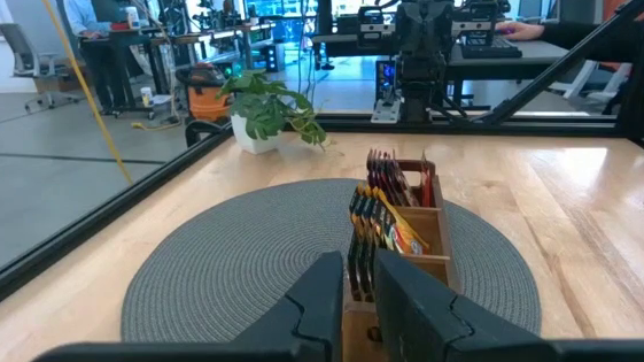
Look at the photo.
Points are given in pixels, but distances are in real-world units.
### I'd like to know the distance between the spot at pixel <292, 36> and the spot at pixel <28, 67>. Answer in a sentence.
Between the spot at pixel <292, 36> and the spot at pixel <28, 67>, the distance is 103.6 inches.

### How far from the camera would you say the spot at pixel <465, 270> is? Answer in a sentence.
Seen from the camera, the spot at pixel <465, 270> lies at a depth of 13.0 inches.

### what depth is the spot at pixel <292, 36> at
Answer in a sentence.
The camera sees the spot at pixel <292, 36> at a depth of 159.7 inches.

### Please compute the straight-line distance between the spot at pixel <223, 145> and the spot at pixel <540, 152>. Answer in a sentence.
distance from the spot at pixel <223, 145> to the spot at pixel <540, 152> is roughly 21.1 inches

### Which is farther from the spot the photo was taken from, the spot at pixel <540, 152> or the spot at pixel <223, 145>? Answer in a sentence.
Between the spot at pixel <540, 152> and the spot at pixel <223, 145>, the more distant from the lens is the spot at pixel <223, 145>.

